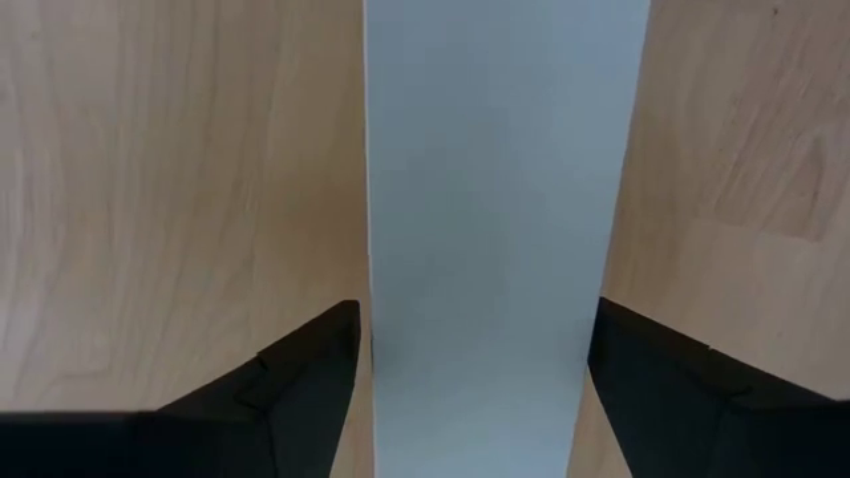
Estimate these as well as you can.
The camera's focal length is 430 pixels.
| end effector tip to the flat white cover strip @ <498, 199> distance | 4 centimeters |
